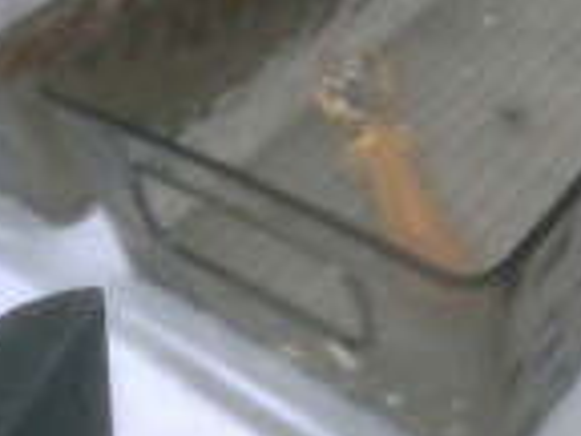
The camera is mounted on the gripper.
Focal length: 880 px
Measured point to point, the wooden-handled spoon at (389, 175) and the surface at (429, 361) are 11.0 cm apart.
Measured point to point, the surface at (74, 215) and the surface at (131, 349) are 7.5 cm apart.
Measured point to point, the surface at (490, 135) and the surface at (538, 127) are 1.7 cm apart.
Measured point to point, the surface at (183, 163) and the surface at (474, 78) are 16.2 cm apart.
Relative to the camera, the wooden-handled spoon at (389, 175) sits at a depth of 29.8 cm.
